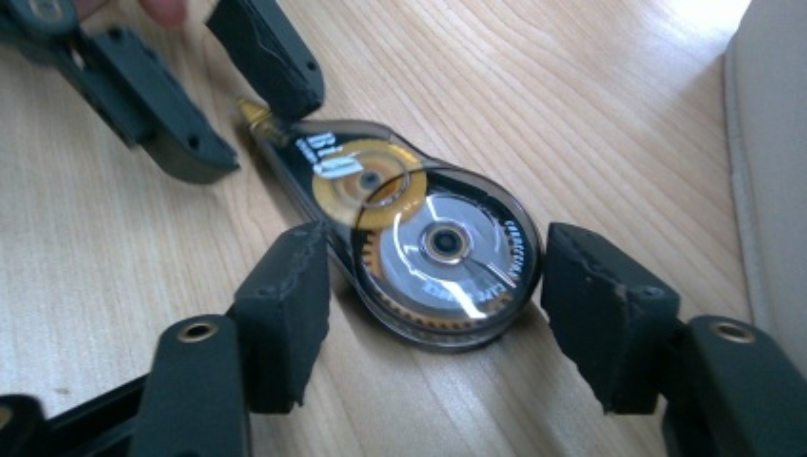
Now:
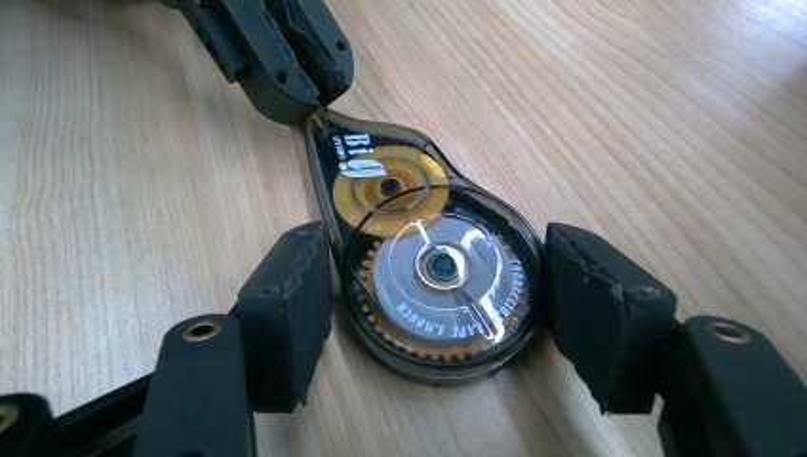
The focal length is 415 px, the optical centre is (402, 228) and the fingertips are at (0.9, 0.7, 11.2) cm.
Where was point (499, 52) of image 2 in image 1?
[419, 63]
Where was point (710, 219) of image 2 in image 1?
[614, 223]
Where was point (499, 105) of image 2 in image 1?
[418, 117]
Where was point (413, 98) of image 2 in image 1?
[331, 110]
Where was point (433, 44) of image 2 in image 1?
[352, 55]
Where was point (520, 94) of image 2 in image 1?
[439, 105]
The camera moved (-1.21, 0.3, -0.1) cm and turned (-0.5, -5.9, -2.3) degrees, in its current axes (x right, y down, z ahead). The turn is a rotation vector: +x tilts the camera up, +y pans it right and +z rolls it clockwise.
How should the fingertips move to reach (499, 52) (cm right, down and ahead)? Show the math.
In image 1: (419, 63)
Lens distortion: small
With the camera's turn undone = (419, 63) rotated by (0.5, 5.9, 2.3) degrees = (469, 59)
Shift in x = 469 - 499 = -30 px
Pixels from centre = 469 - 402 = 67 px
Depth = (focal length · move right - pixels from centre · move ahead) / shift = (415 · (-1.21) - 67 · (-0.1)) / (-30) = (-502.15 - (-6.7)) / (-30) = -495.45 / (-30) = 16.5 cm
Right of the camera = (x - centre x) · depth / focal length = (499 - 402) · 16.5 / 415 = 3.9 cm
Down from the camera = (y - centre y) · depth / focal length = (52 - 228) · 16.5 / 415 = -7.0 cm
From the fingertips = (right, down, depth) - fingertips = (3.9, -7.0, 16.5) - (0.9, 0.7, 11.2) = (3.0, -7.7, 5.3) cm
Would closing now pinch that exact spot? no
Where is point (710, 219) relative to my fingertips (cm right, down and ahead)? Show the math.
In image 1: (614, 223)
Lens distortion: small
With the camera's turn undone = (614, 223) rotated by (0.5, 5.9, 2.3) degrees = (671, 229)
Shift in x = 671 - 710 = -39 px
Pixels from centre = 671 - 402 = 269 px
Depth = (focal length · move right - pixels from centre · move ahead) / shift = (415 · (-1.21) - 269 · (-0.1)) / (-39) = (-502.15 - (-26.9)) / (-39) = -475.25 / (-39) = 12.2 cm
Right of the camera ≈ 9.2 cm
Down from the camera ≈ -0.2 cm
From the fingertips = (right, down, depth) - fingertips = (9.2, -0.2, 12.2) - (0.9, 0.7, 11.2) = (8.3, -0.9, 1.0) cm
Would closing now pinch that exact spot? no
